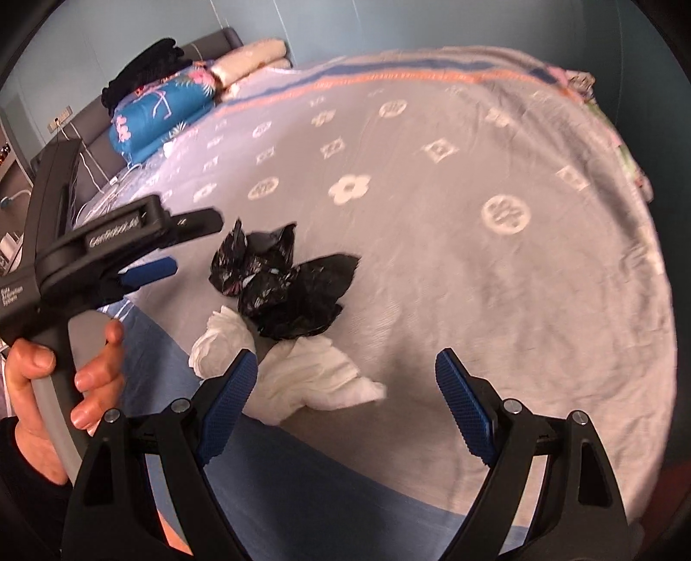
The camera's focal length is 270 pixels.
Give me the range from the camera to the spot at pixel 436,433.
11.9 cm

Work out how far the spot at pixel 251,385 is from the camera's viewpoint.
10.8 cm

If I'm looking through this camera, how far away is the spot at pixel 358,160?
29.6 cm

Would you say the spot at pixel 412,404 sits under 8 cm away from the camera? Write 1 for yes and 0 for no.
0

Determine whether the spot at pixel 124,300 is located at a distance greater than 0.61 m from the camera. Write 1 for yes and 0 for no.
0

